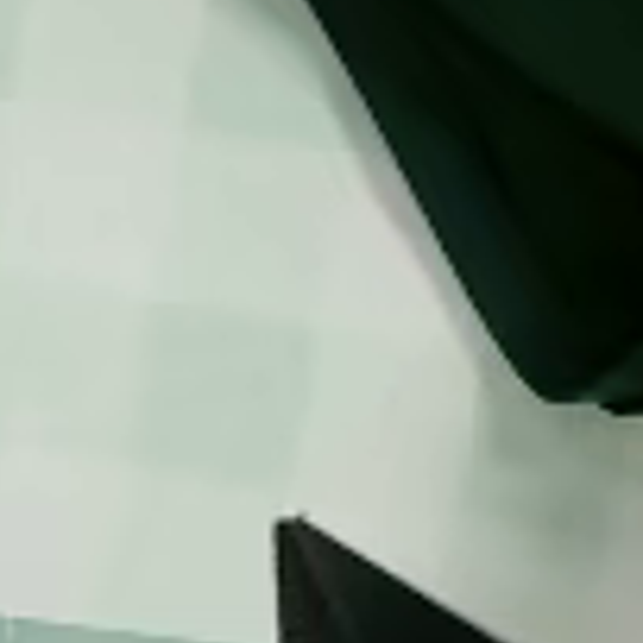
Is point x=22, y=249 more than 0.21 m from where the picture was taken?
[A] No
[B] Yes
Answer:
[B] Yes
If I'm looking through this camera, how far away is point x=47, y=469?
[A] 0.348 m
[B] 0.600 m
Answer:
[A] 0.348 m
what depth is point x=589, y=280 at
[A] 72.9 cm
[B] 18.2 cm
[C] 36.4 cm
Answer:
[C] 36.4 cm
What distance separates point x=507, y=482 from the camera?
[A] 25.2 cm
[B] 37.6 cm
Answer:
[B] 37.6 cm
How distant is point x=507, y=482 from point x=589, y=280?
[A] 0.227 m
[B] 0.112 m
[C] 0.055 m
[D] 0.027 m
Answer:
[C] 0.055 m
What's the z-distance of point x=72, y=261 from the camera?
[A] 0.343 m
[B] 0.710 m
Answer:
[A] 0.343 m
